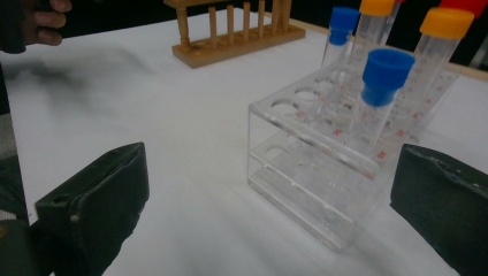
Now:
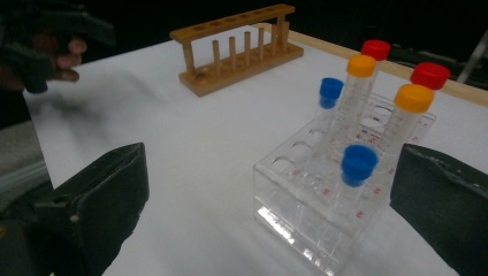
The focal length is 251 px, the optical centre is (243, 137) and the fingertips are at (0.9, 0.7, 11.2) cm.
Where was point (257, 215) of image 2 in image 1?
[251, 178]
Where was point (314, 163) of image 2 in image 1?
[322, 106]
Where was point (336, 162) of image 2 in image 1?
[349, 107]
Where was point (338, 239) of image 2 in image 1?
[354, 187]
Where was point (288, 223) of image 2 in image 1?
[288, 180]
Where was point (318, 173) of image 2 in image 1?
[327, 115]
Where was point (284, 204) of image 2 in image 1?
[284, 157]
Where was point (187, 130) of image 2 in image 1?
[177, 98]
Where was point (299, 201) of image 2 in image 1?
[305, 142]
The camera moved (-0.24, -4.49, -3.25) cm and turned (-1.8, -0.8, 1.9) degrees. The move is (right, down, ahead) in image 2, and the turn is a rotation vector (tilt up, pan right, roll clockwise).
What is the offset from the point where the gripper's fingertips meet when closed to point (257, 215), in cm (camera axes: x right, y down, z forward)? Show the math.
Same point in image 1: (251, 178)
Lens distortion: small
With the camera's turn undone = (251, 178) rotated by (1.8, 0.8, -1.9) degrees = (256, 170)
Parallax in y = 170 − 215 = -45 px
Pixels from centre = 170 − 137 = 33 px
Depth = (focal length × move down − pixels from centre × move ahead) / parallax = (251 × (-4.49) − 33 × (-3.25)) / (-45) = (-1126.99 − (-107.25)) / (-45) = -1019.74 / (-45) = 22.7 cm
Right of the camera = (x − centre x) × depth / focal length = (257 − 243) × 22.7 / 251 = 1.3 cm
Down from the camera = (y − centre y) × depth / focal length = (215 − 137) × 22.7 / 251 = 7.1 cm
Offset = (right, down, depth) − fingertips = (1.3, 7.1, 22.7) − (0.9, 0.7, 11.2) = (0.4, 6.4, 11.5) cm
Would the fingertips close on that exact spot? no
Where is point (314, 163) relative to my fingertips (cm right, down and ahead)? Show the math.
Same point in image 1: (322, 106)
Lens distortion: small
With the camera's turn undone = (322, 106) rotated by (1.8, 0.8, -1.9) degrees = (325, 95)
Parallax in y = 95 − 163 = -68 px
Pixels from centre = 95 − 137 = -42 px
Depth = (focal length × move down − pixels from centre × move ahead) / parallax = (251 × (-4.49) − (-42) × (-3.25)) / (-68) = (-1126.99 − 136.5) / (-68) = -1263.49 / (-68) = 18.6 cm
Right of the camera = (x − centre x) × depth / focal length = (314 − 243) × 18.6 / 251 = 5.3 cm
Down from the camera = (y − centre y) × depth / focal length = (163 − 137) × 18.6 / 251 = 1.9 cm
Offset = (right, down, depth) − fingertips = (5.3, 1.9, 18.6) − (0.9, 0.7, 11.2) = (4.4, 1.2, 7.4) cm
Would the fingertips close on that exact spot? no
